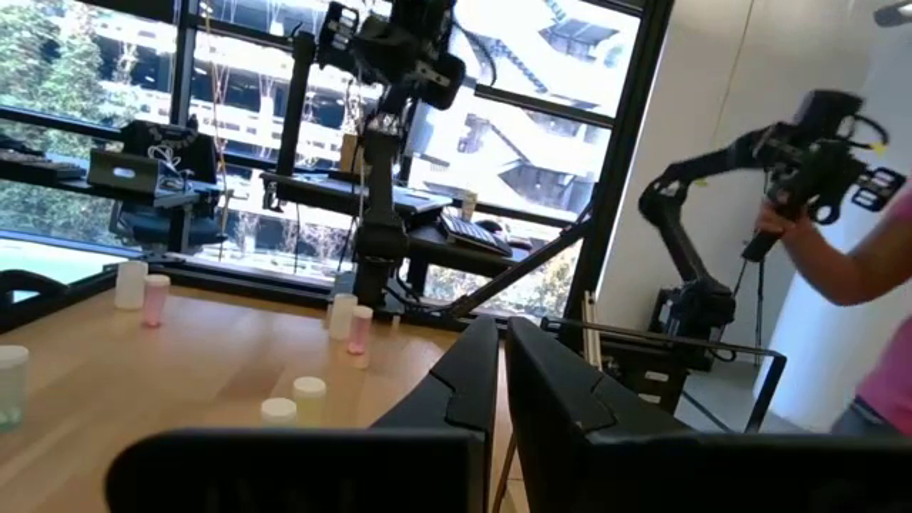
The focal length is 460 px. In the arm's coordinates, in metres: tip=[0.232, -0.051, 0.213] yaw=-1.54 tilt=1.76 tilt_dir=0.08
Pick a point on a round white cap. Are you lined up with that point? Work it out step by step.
Round white cap: pixel (14, 354)
Where the gripper would land, going straight down: below the picture
Gap right in the picture ≈ -0.328 m
Gap up in the picture ≈ 0.234 m
Picture right, in the arm's axes = (cos(yaw), sin(yaw)) = (cos(-1.54), sin(-1.54)) = (0.031, -1.000)
Picture up, in the arm's axes = (-sin(yaw), cos(yaw)) = (1.000, 0.031)
Move = gap right * picture right + gap up * picture up = -0.328 * (0.031, -1.000) + 0.234 * (1.000, 0.031) = (0.224, 0.335) m
New position = tip + move = (0.232, -0.051) + (0.224, 0.335) = (0.456, 0.284) m
Distance to move = sqrt(0.224^2 + 0.335^2) = 0.403 m
Lined up (within 0.02 m)? 0.403 >= 0.02, so no
